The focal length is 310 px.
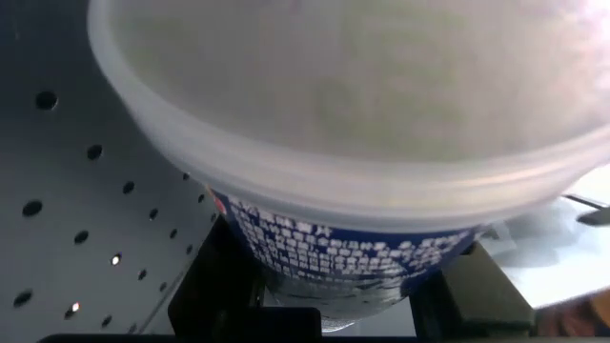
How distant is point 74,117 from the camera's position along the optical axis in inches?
4.00

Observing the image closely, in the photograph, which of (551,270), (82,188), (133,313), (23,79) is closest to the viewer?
(23,79)

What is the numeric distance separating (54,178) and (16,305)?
0.151 feet

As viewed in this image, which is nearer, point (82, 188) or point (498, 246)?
point (82, 188)

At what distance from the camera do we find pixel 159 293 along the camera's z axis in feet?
0.576

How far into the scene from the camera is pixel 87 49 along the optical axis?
9.9 centimetres

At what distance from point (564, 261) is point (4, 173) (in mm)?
343

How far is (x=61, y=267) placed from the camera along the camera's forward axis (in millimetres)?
117

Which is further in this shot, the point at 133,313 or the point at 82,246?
the point at 133,313

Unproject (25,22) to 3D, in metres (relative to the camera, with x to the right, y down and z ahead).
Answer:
(-0.075, -0.041, 0.082)

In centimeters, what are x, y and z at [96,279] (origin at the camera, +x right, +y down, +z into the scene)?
(-9.0, 4.5, 13.3)

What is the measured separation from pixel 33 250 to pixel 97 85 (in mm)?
60

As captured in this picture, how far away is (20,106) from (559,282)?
333mm

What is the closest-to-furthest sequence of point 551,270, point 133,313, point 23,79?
point 23,79 → point 133,313 → point 551,270

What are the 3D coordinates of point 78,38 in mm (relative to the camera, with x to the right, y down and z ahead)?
(-71, -42, 96)

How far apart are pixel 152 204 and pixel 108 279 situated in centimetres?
3.8

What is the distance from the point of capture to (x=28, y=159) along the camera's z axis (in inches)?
3.73

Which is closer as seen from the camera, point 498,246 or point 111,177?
point 111,177

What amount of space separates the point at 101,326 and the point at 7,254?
65 mm

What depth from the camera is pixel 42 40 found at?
3.41 inches

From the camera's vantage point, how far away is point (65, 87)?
0.314 ft

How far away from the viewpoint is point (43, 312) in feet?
0.381

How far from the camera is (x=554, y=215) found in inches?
10.70
